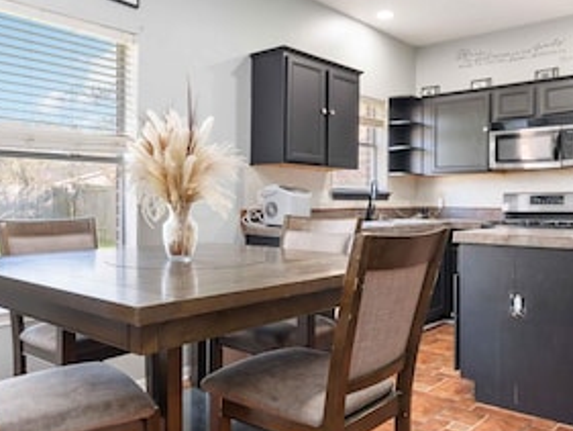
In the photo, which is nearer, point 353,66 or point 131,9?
point 131,9

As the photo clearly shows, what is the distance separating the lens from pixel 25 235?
7.99ft

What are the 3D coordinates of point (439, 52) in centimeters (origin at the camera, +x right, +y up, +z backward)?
(160, 172, -591)

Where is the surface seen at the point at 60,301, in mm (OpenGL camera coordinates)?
(-543, -204, -1347)

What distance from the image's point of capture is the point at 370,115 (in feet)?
18.1

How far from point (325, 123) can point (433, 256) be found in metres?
2.89

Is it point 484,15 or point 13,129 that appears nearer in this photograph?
point 13,129

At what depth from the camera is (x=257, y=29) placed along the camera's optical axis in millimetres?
4169

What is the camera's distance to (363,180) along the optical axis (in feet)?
18.2

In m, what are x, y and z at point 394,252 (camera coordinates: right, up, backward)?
(0.26, -0.09, -1.35)

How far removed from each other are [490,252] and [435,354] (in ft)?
4.37

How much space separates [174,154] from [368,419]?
1.07 metres

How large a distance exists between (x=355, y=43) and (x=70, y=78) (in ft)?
9.57

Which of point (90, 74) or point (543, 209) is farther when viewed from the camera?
point (543, 209)

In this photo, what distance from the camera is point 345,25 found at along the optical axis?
5.07 metres

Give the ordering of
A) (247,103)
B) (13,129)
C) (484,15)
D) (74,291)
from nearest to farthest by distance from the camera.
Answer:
1. (74,291)
2. (13,129)
3. (247,103)
4. (484,15)

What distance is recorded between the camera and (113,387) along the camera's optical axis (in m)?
1.47

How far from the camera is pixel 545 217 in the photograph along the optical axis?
5.15 metres

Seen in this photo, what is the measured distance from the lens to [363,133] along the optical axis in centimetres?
562

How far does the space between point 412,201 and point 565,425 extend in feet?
11.3

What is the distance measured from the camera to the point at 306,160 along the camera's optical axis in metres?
4.11

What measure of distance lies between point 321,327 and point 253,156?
2022mm

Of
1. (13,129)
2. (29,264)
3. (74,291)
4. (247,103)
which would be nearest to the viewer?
(74,291)
